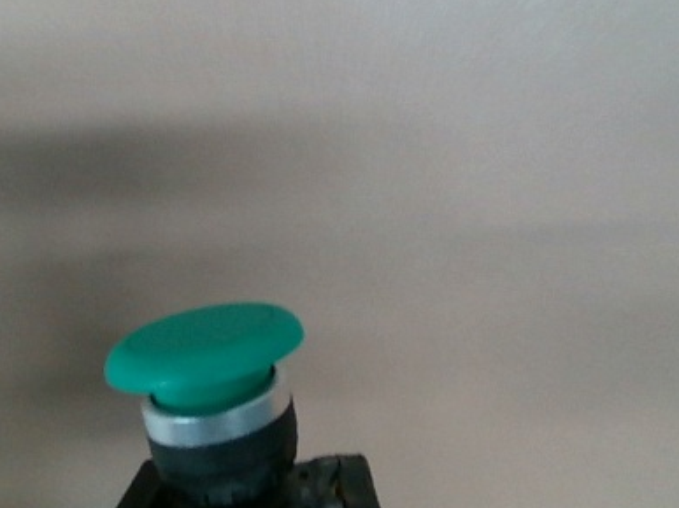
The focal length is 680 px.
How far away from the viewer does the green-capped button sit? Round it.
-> 5 in
